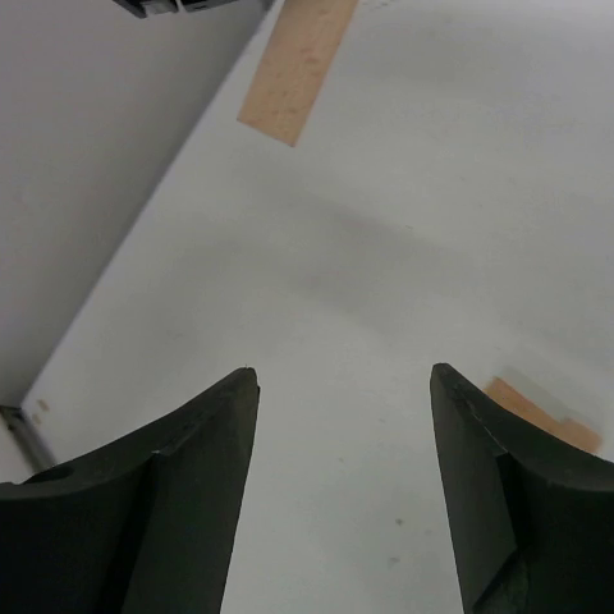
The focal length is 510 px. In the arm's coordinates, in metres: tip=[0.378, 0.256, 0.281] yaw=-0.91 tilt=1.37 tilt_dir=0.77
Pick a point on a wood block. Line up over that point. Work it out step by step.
Wood block: pixel (310, 28)
Spot straight below the gripper: (526, 483)
Error right in the picture ≈ 0.000 m
Error up in the picture ≈ 0.128 m
Picture right, in the arm's axes = (cos(yaw), sin(yaw)) = (cos(-0.91), sin(-0.91)) = (0.614, -0.790)
Picture up, in the arm's axes = (-sin(yaw), cos(yaw)) = (0.790, 0.614)
Move = error right × picture right + error up × picture up = 0.000 × (0.614, -0.790) + 0.128 × (0.790, 0.614) = (0.101, 0.079) m
Target = tip + move = (0.378, 0.256) + (0.101, 0.079) = (0.479, 0.335) m
Distance to move = √(0.101² + 0.079²) = 0.128 m
Lined up already (within 0.02 m)? 0.128 ≥ 0.02, so no
